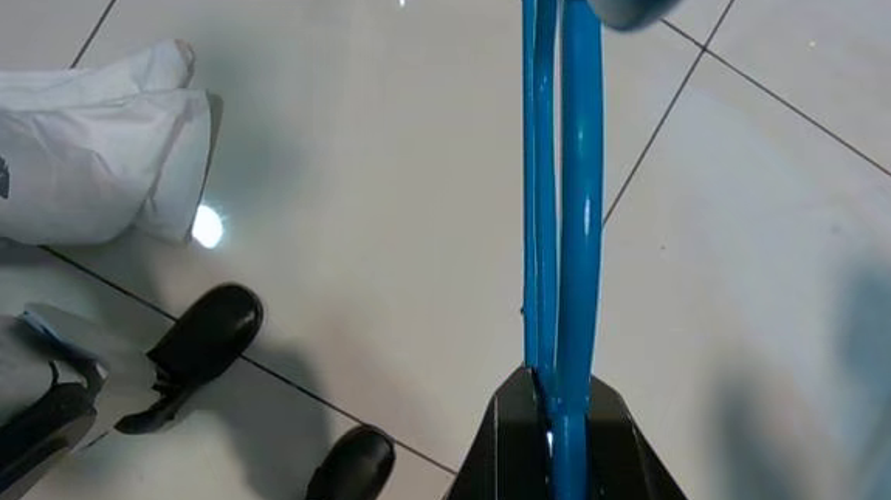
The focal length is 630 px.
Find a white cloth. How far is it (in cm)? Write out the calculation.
Location: (104, 147)
Opposite edges: (105, 67), (105, 240)
Apparent span = 240 - 67 = 173 px
Physical span ≈ 18.5 cm
Depth = focal length · physical span / apparent span = 630 · 18.5 / 173 = 67.4 cm
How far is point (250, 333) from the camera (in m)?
0.656
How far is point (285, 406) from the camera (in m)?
0.676
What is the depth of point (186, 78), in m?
0.672
